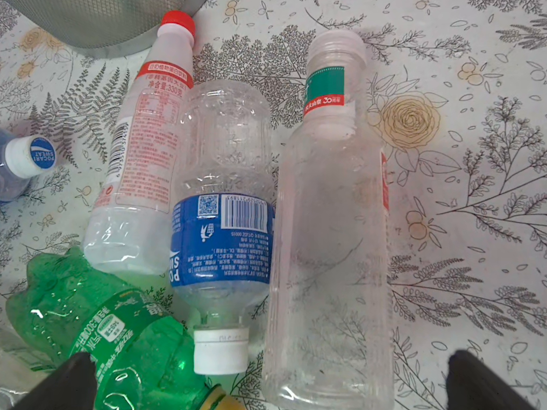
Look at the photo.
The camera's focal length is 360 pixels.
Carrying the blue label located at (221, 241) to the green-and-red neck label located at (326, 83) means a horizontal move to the right in the frame.
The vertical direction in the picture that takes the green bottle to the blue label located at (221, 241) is up.
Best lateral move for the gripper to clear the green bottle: right.
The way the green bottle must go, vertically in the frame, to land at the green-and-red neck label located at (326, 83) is up.
